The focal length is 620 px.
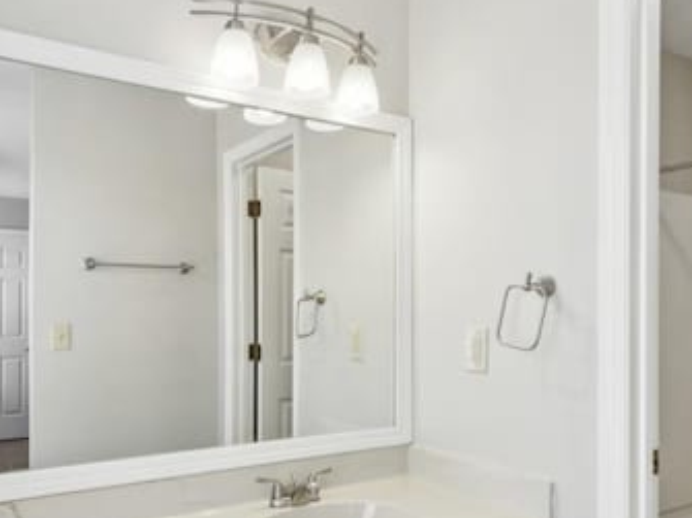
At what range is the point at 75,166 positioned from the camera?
152 centimetres

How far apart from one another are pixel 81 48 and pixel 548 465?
151cm

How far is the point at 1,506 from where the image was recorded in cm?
127

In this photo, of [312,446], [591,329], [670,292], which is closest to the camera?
[591,329]

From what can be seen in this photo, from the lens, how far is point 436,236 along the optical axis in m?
1.92

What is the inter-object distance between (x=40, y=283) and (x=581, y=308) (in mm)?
1277

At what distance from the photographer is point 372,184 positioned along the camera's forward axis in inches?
79.0

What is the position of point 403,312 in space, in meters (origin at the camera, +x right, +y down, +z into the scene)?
(0.18, 0.18, 1.97)

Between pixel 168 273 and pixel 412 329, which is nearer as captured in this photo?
pixel 168 273

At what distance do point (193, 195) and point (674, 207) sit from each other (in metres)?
2.07

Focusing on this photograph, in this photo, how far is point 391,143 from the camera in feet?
6.62

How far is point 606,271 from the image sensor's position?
142cm

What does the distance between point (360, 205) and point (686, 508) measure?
197 centimetres

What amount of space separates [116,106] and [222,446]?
0.90 metres

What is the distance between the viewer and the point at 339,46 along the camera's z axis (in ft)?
6.28

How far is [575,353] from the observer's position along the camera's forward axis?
149cm

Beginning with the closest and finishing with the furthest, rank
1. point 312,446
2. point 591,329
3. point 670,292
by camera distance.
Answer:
point 591,329 → point 312,446 → point 670,292

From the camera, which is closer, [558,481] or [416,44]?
[558,481]

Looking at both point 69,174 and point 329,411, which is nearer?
point 69,174

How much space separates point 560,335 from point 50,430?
1.24 metres

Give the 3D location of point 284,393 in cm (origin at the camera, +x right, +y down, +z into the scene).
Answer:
(-18, 39, 177)

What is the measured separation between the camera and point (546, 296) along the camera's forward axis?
1563 mm

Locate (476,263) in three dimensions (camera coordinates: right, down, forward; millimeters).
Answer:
(366, 19, 1780)
